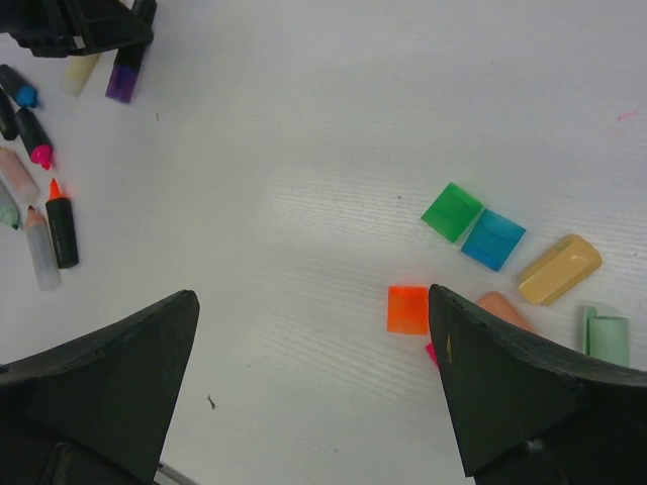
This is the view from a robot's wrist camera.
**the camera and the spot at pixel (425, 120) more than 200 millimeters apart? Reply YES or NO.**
YES.

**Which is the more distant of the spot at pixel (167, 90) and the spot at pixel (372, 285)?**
The spot at pixel (167, 90).

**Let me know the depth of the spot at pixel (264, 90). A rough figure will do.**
About 328 millimeters.

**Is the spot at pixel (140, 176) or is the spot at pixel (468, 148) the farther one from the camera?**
The spot at pixel (140, 176).

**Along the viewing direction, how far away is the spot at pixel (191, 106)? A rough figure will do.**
About 362 millimeters.

